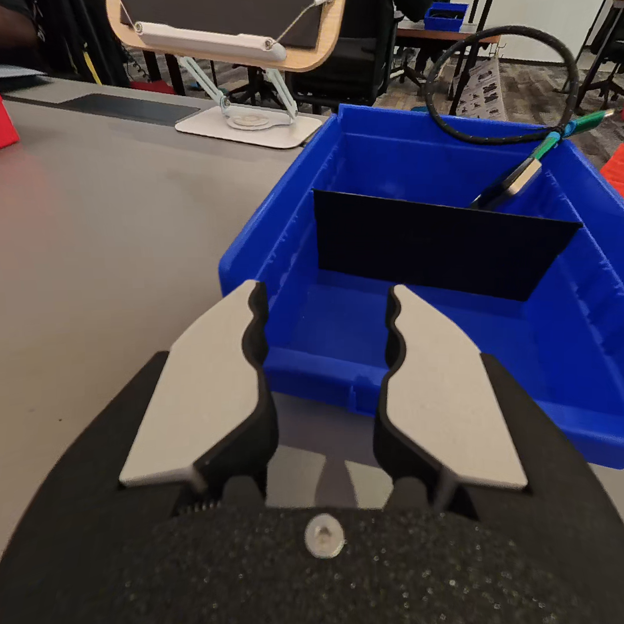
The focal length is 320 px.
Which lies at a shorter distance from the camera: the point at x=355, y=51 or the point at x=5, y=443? The point at x=5, y=443
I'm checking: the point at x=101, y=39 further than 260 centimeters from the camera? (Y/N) N
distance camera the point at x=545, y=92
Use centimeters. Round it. 378 centimeters
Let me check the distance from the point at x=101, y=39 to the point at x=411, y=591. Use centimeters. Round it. 181 centimeters
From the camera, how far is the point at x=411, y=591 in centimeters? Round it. 4 centimeters
